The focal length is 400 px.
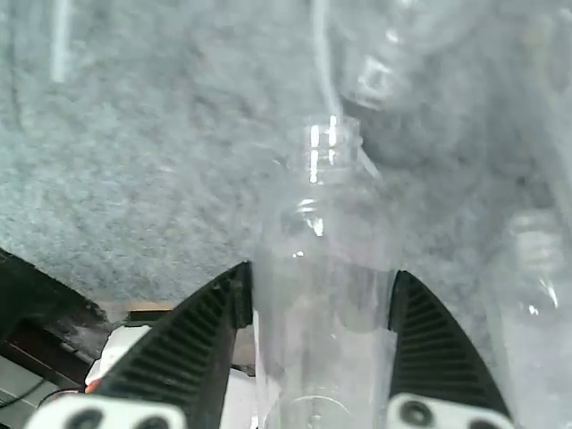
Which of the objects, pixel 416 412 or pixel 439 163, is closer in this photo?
pixel 416 412

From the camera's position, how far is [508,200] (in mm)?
156

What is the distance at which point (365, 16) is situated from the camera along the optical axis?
0.122 metres

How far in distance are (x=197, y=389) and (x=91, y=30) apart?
116mm

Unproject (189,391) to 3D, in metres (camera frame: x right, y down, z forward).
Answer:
(-0.022, 0.037, 0.085)

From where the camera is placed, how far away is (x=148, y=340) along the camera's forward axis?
0.096 meters

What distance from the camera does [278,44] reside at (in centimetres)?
12.8

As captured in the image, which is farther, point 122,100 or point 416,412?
point 122,100

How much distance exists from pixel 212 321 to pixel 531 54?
12.4 cm

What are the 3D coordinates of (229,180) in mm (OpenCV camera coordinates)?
(-26, -14, 160)

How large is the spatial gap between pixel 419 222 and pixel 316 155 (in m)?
0.056

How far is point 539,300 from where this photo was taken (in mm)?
186

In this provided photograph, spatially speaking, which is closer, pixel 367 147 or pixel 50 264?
pixel 367 147

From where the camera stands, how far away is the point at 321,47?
128 millimetres

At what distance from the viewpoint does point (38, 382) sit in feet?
1.218

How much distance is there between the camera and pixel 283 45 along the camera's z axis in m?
0.128

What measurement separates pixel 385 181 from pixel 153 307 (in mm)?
138

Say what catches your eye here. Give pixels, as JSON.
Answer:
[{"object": "open-necked clear bottle", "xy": [322, 224]}]
